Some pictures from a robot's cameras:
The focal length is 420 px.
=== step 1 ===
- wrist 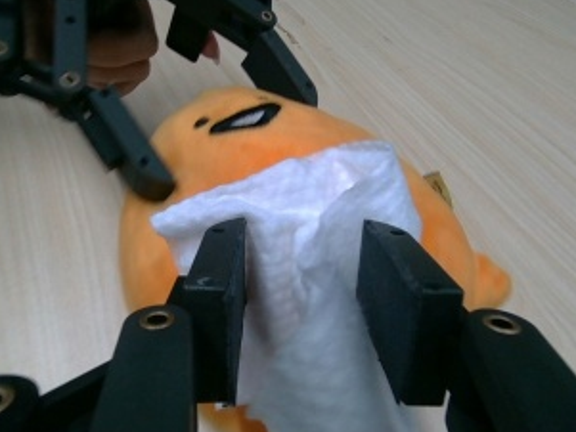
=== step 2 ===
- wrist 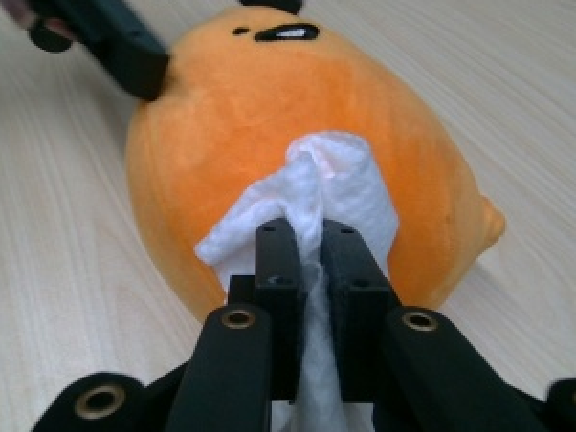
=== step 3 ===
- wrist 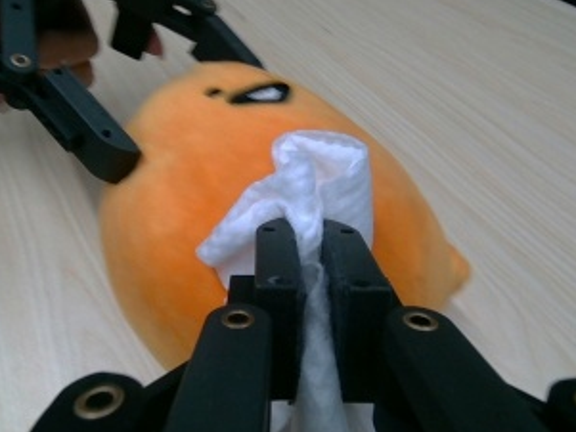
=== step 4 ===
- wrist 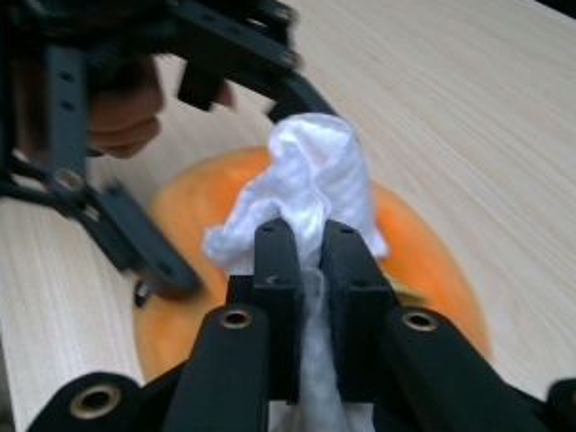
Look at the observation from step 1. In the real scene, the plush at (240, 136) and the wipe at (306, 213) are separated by 2.0 inches, point to point.
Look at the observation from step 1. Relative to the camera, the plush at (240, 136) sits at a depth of 5.6 inches.
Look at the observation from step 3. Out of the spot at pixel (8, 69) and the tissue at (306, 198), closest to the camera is the tissue at (306, 198).
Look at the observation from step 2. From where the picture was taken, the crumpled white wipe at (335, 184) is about 4.3 inches away.
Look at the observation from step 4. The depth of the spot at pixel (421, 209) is 10.9 inches.
